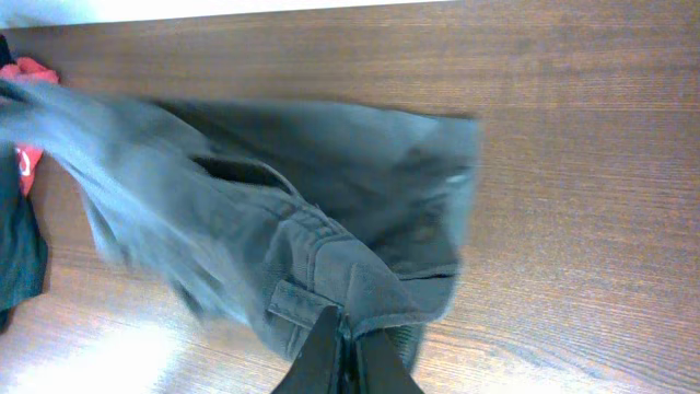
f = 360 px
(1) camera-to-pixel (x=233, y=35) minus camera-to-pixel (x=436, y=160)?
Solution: 13.2 centimeters
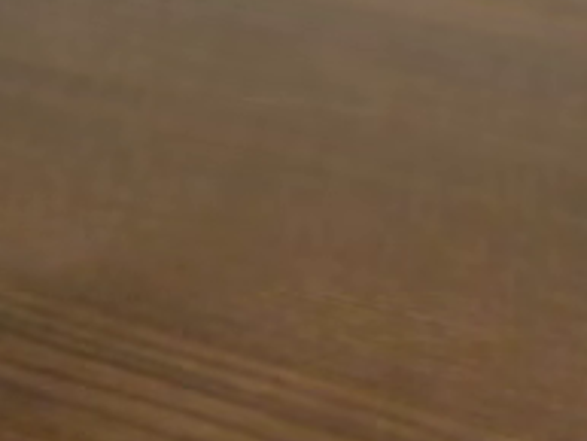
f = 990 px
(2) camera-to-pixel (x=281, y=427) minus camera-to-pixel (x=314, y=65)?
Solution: -15.4 centimeters
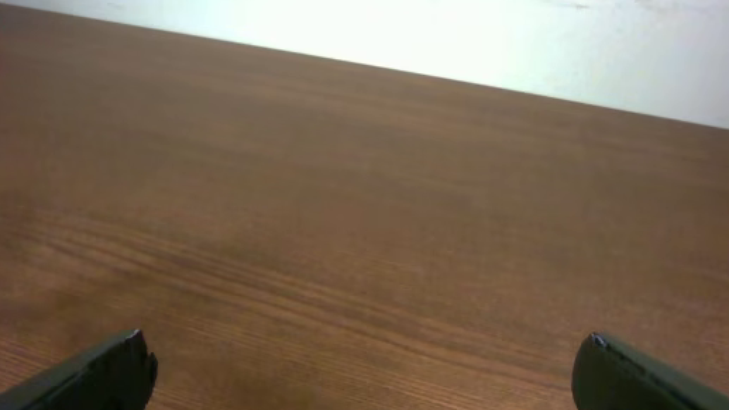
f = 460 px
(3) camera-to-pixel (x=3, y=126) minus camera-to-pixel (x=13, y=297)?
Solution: 14.8 centimeters
